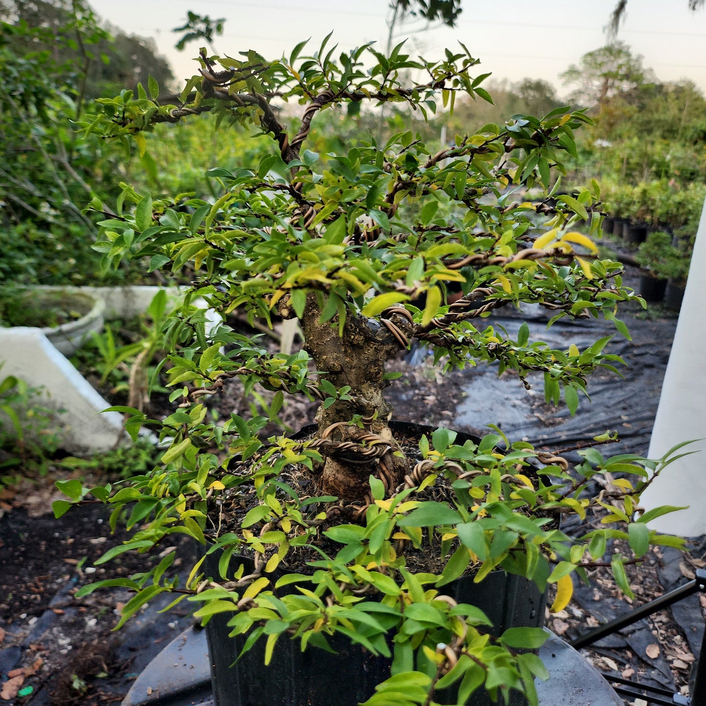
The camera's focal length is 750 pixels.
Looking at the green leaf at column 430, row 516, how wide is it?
1.5 cm.
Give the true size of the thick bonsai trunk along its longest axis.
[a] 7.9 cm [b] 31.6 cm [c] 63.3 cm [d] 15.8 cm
d
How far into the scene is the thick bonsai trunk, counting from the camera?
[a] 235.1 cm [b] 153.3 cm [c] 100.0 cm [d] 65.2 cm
d
